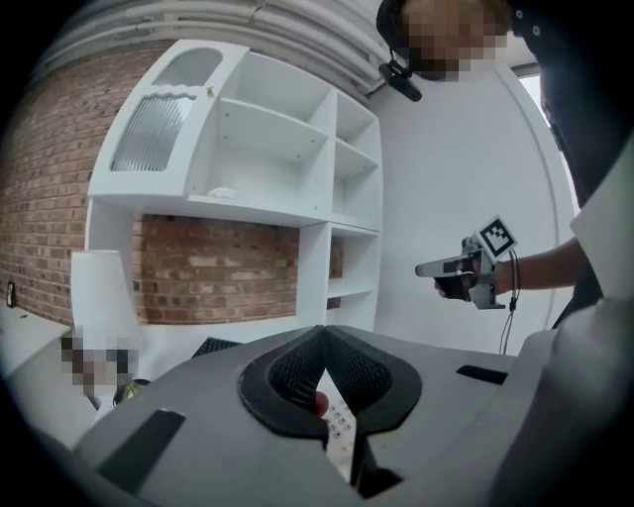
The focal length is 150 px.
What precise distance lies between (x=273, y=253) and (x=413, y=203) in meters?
0.880

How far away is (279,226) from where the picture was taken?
2.342ft

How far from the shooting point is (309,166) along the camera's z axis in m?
0.590

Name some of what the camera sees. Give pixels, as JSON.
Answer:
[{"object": "keypad", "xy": [339, 431]}]

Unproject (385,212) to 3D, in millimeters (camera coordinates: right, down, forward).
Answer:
(468, -296, 994)

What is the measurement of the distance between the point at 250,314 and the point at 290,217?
514 mm

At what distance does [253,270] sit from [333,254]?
44.6 cm

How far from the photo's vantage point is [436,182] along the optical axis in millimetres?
701

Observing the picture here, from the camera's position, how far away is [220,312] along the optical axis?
0.585 m

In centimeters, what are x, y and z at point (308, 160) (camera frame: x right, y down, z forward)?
(-5.0, -41.3, 59.9)

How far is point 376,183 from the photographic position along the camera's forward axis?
65.0cm

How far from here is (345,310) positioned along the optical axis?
0.810m

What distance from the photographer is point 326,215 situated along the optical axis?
0.485 m

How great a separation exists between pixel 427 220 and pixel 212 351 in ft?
3.986

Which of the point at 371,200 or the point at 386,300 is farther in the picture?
the point at 386,300

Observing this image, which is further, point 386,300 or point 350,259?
point 386,300

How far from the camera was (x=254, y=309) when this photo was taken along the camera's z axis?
0.666 m

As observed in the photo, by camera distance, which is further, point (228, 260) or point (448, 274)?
point (228, 260)
